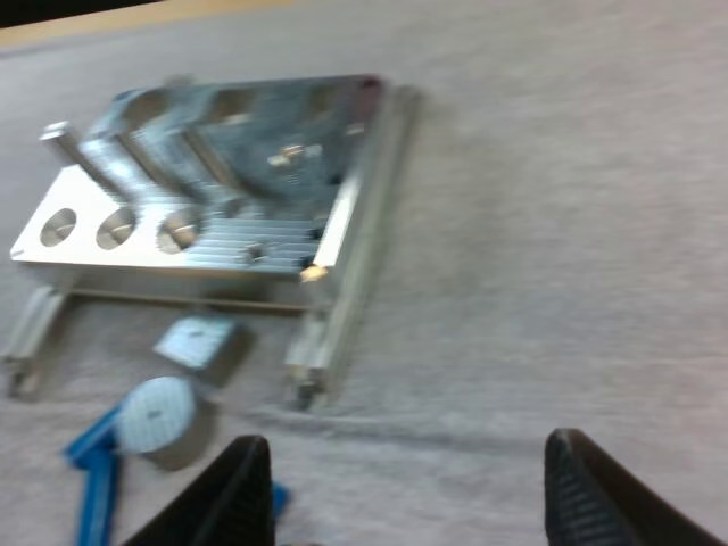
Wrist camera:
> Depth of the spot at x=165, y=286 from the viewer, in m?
0.461
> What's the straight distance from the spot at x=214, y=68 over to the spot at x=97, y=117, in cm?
12.5
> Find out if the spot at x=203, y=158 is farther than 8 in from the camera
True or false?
True
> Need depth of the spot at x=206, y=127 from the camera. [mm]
521
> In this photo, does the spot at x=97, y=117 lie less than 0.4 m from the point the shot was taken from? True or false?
False
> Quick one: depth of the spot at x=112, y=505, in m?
0.416
